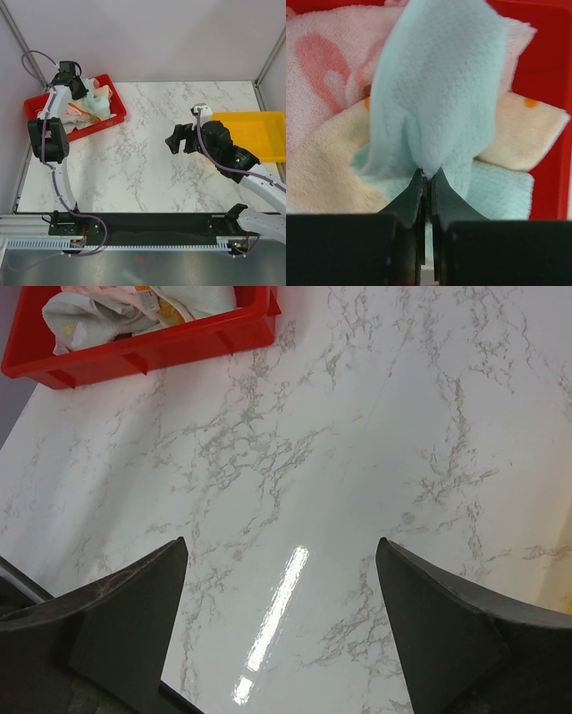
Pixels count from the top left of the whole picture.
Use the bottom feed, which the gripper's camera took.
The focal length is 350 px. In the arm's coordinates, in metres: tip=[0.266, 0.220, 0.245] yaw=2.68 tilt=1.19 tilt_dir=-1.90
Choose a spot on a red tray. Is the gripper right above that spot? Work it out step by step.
Red tray: pixel (161, 348)
Going straight down, the gripper lands at: (355, 584)
Error right in the image: about -0.229 m
Error up in the image: about 0.314 m
Image right, in the arm's axes = (cos(yaw), sin(yaw)) = (cos(2.68), sin(2.68)) = (-0.895, 0.445)
Image up, in the arm's axes = (-sin(yaw), cos(yaw)) = (-0.445, -0.895)
Move = error right * image right + error up * image up = -0.229 * (-0.895, 0.445) + 0.314 * (-0.445, -0.895) = (0.065, -0.383) m
Target = tip + move = (0.266, 0.220) + (0.065, -0.383) = (0.331, -0.163) m
Distance to move = sqrt(0.065^2 + (-0.383)^2) = 0.388 m
Lined up (within 0.02 m)? 0.388 >= 0.02, so no
